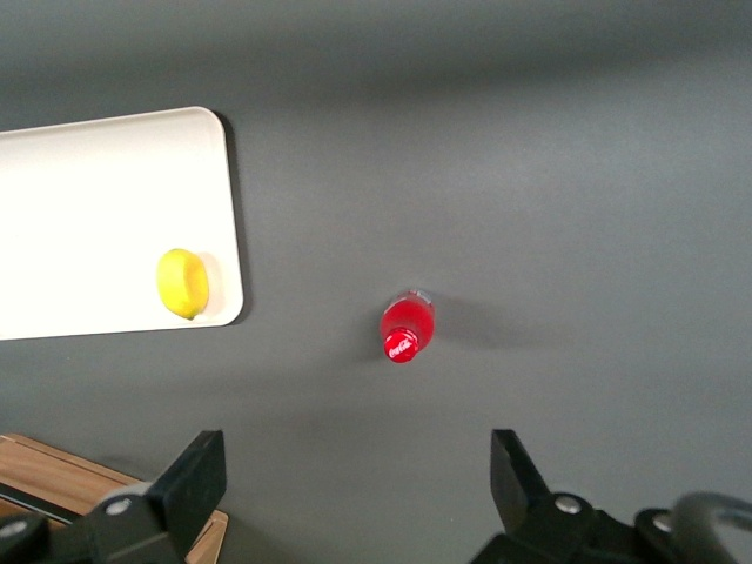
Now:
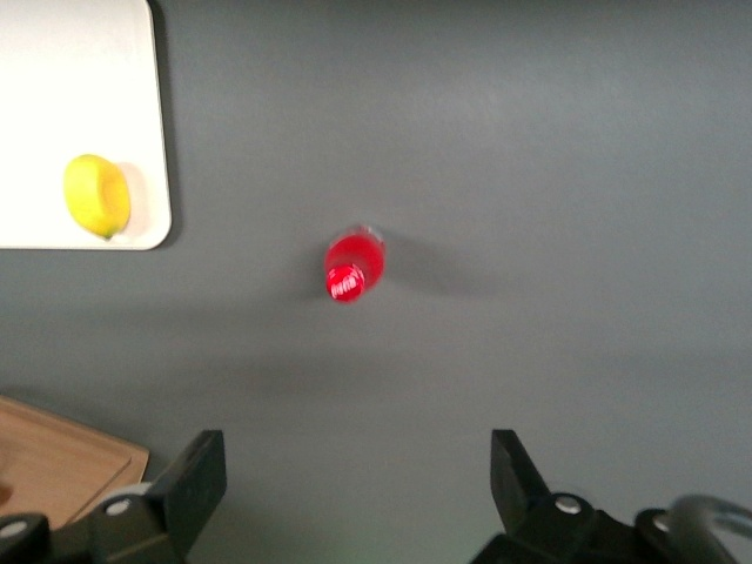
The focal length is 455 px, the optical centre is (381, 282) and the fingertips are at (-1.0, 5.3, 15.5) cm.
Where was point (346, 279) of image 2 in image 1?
[400, 341]
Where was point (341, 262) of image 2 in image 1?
[395, 326]
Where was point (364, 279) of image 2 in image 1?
[417, 339]
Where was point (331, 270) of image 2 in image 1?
[387, 334]
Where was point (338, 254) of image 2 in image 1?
[392, 318]
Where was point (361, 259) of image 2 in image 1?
[413, 321]
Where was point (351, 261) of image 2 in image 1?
[404, 324]
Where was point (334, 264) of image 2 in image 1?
[389, 328]
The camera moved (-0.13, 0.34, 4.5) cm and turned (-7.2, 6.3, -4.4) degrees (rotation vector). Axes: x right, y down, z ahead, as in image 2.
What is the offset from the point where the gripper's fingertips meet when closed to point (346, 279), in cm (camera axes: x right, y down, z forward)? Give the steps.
Same point in image 1: (400, 341)
Lens distortion: small
Corrected for the turn = (400, 341) rotated by (7.2, -6.3, 4.4) degrees = (348, 283)
Disparity in y = 283 - 279 = 4 px, too small to triangulate
Depth by eye ~ 36.1 cm
Right of the camera = (x - centre x) * depth / focal length = (346 - 381) * 36.1 / 455 = -2.8 cm
Down from the camera = (y - centre y) * depth / focal length = (279 - 282) * 36.1 / 455 = -0.2 cm
Offset = (right, down, depth) - fingertips = (-2.8, -0.2, 36.1) - (-1.0, 5.3, 15.5) = (-1.8, -5.5, 20.6) cm
Would the fingertips close on that exact spot? no
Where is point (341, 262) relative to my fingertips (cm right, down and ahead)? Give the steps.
Same point in image 1: (395, 326)
Lens distortion: small
Corrected for the turn = (395, 326) rotated by (7.2, -6.3, 4.4) degrees = (344, 268)
Disparity in y = 268 - 262 = 6 px, too small to triangulate
Depth by eye ~ 38.1 cm
Right of the camera = (x - centre x) * depth / focal length = (341 - 381) * 38.1 / 455 = -3.3 cm
Down from the camera = (y - centre y) * depth / focal length = (262 - 282) * 38.1 / 455 = -1.7 cm
Offset = (right, down, depth) - fingertips = (-3.3, -1.7, 38.1) - (-1.0, 5.3, 15.5) = (-2.3, -7.0, 22.6) cm
Would the fingertips close on that exact spot? no
